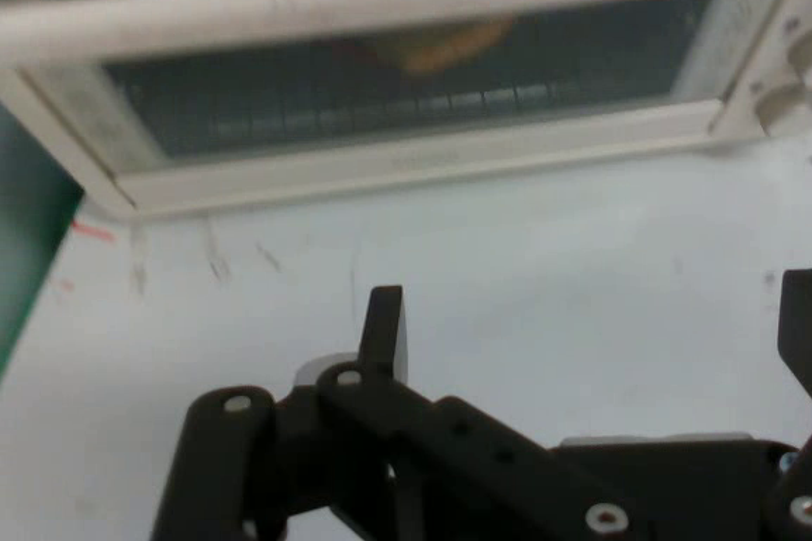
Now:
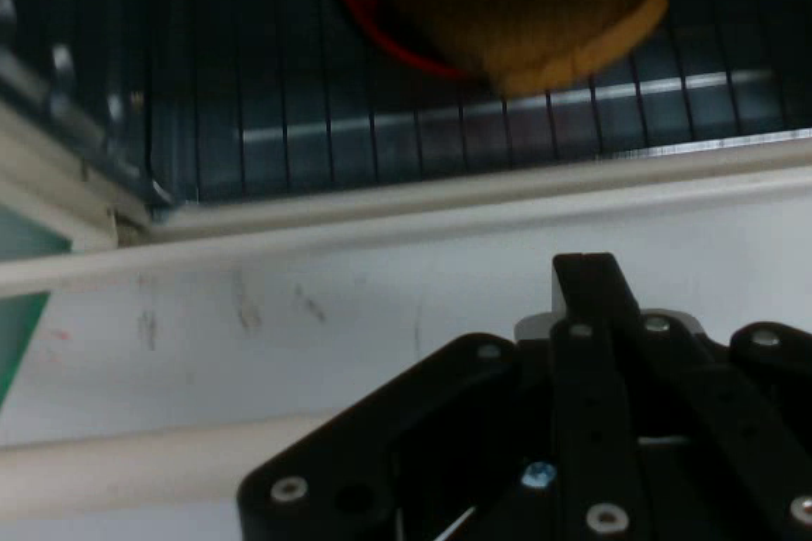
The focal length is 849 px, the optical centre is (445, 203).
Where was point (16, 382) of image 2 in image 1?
[29, 320]
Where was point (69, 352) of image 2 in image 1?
[74, 297]
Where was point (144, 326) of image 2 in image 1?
[135, 275]
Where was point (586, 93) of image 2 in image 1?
[479, 93]
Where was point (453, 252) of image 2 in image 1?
[381, 216]
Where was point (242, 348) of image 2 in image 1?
[214, 290]
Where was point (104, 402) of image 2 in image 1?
[102, 333]
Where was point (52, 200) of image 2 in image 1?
[80, 150]
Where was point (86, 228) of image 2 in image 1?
[99, 180]
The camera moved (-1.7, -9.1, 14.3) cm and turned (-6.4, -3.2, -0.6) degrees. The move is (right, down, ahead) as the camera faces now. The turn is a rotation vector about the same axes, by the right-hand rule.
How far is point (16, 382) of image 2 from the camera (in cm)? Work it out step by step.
Same point in image 1: (29, 320)
Lens distortion: small
Corrected for the turn = (29, 320) rotated by (6.4, 3.2, 0.6) degrees = (89, 219)
Parallax in y = 219 − 382 = -163 px
Pixels from centre = 219 − 203 = 16 px
Depth = (focal length × move down − pixels from centre × move ahead) / parallax = (849 × (-9.1) − 16 × 14.3) / (-163) = (-7725.9 − 228.8) / (-163) = -7954.7 / (-163) = 48.8 cm
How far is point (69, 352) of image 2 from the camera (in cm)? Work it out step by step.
Same point in image 1: (74, 297)
Lens distortion: small
Corrected for the turn = (74, 297) rotated by (6.4, 3.2, 0.6) degrees = (131, 197)
Parallax in y = 197 − 352 = -155 px
Pixels from centre = 197 − 203 = -6 px
Depth = (focal length × move down − pixels from centre × move ahead) / parallax = (849 × (-9.1) − (-6) × 14.3) / (-155) = (-7725.9 − (-85.8)) / (-155) = -7640.1 / (-155) = 49.3 cm
